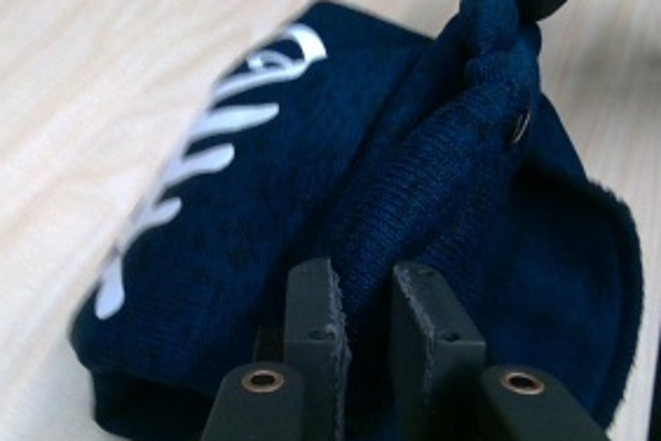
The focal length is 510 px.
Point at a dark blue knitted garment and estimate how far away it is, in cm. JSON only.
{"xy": [462, 188], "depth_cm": 12.3}
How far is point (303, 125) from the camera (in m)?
0.165
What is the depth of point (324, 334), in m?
0.081
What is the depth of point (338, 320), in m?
0.087
